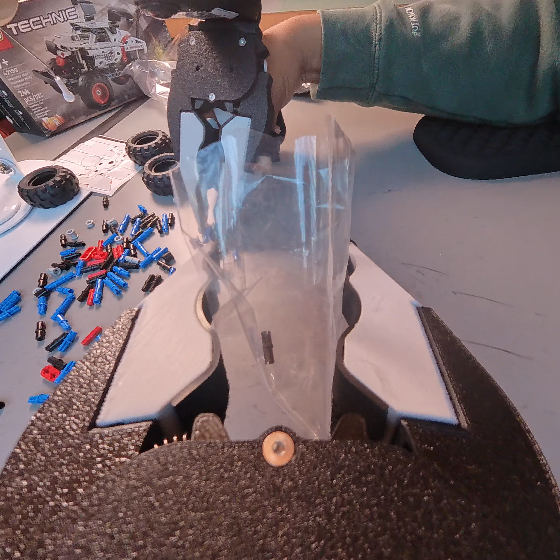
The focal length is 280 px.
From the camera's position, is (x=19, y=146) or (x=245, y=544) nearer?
(x=245, y=544)

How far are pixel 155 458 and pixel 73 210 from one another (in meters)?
0.35

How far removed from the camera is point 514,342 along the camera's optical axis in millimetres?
173

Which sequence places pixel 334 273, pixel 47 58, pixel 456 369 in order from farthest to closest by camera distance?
pixel 47 58, pixel 334 273, pixel 456 369

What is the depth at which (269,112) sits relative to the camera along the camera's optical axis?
0.21m

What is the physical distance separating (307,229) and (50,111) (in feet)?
1.75

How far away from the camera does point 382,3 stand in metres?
0.23

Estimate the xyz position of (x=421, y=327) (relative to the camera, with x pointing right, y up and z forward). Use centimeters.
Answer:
(4.3, -1.4, 8.4)

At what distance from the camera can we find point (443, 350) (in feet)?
0.25

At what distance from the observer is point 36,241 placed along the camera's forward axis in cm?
28.4

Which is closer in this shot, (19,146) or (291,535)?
(291,535)

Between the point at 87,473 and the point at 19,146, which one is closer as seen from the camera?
the point at 87,473

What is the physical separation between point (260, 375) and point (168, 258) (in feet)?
0.45

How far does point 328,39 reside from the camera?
24.1 cm

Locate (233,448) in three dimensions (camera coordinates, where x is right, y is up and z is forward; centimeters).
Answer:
(-0.9, -3.2, 5.3)

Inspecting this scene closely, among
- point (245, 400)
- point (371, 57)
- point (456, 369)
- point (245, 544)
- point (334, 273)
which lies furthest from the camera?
point (371, 57)

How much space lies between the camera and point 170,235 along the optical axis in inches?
10.70

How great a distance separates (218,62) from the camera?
0.693 ft

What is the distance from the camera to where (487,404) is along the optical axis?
0.209ft

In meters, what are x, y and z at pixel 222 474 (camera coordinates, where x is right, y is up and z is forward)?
(-0.010, -0.034, 0.050)

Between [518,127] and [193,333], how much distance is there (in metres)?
0.38

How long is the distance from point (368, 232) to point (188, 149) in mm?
173

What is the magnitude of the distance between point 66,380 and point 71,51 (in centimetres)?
55.0
